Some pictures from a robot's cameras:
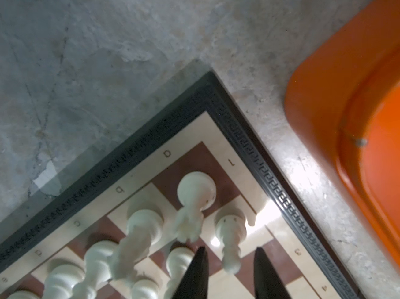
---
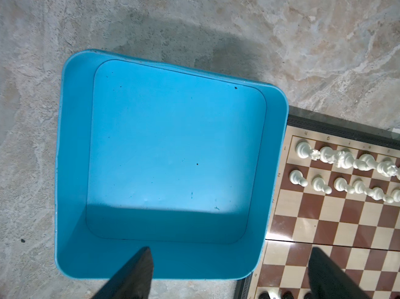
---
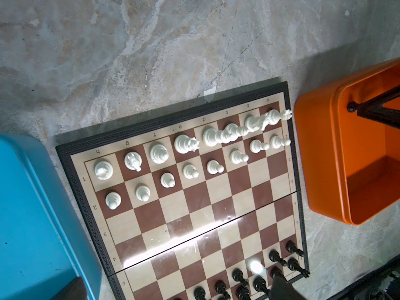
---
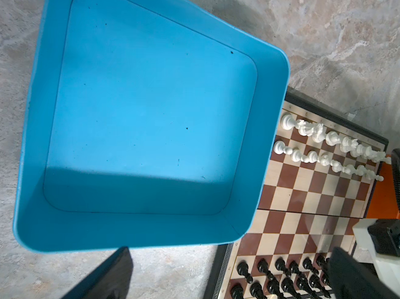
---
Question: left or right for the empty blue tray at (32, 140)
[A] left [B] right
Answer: [A]

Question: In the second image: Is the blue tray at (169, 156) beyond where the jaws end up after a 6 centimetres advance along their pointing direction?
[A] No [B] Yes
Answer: [B]

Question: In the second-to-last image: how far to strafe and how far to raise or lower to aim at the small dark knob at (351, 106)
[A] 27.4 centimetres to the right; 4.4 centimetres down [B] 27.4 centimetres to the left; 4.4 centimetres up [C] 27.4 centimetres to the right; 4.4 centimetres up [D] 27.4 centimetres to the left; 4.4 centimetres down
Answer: [C]

